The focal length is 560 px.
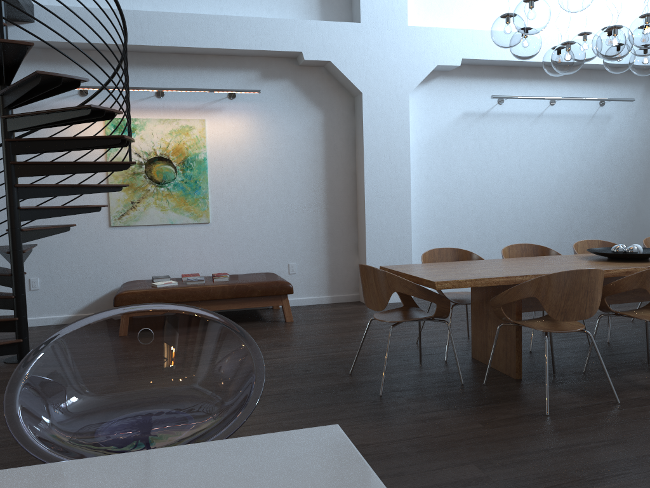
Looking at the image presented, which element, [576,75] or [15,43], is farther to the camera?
[576,75]

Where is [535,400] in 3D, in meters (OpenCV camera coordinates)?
(1.30, 0.97, 3.49)

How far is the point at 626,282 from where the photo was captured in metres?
3.59

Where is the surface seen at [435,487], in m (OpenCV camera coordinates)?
(0.48, 1.07, 2.47)

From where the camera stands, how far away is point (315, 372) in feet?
13.8

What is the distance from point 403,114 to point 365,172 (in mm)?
862

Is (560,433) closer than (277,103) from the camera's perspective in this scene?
Yes

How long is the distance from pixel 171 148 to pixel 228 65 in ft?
3.87

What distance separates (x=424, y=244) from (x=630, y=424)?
438 centimetres

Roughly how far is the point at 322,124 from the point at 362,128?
516 mm

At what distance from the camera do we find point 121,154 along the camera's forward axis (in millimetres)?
6297

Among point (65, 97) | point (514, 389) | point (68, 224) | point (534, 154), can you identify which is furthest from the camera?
point (534, 154)

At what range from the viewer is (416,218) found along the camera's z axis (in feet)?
23.9

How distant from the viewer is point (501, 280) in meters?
3.61

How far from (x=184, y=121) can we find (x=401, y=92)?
2597 mm

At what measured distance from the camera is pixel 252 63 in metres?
6.62

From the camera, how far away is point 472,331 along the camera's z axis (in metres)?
4.44

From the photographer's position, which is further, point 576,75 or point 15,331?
point 576,75

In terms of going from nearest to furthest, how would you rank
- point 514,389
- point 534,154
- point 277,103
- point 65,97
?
point 514,389 < point 65,97 < point 277,103 < point 534,154

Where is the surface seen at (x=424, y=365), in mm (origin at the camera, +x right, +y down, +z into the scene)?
(762, 926, 4289)

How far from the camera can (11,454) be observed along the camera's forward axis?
9.62 ft

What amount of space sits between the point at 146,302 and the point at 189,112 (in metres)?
2.28

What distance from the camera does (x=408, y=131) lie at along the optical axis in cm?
686
